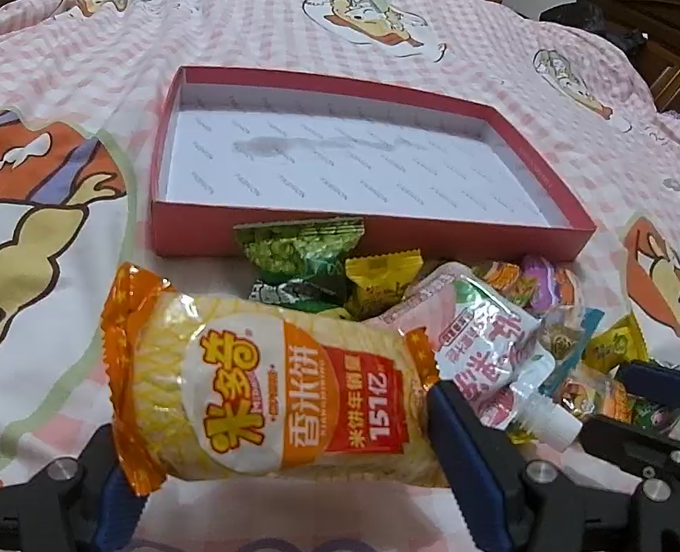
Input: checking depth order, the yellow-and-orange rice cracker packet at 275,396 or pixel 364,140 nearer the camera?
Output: yellow-and-orange rice cracker packet at 275,396
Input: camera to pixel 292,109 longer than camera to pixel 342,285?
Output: Yes
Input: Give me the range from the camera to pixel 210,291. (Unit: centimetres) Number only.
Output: 19.2
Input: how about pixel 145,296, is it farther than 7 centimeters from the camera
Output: Yes
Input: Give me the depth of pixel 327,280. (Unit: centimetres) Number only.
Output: 17.7
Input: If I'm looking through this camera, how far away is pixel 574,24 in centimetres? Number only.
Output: 124.1
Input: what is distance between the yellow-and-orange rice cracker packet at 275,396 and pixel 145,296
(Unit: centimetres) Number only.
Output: 3.6
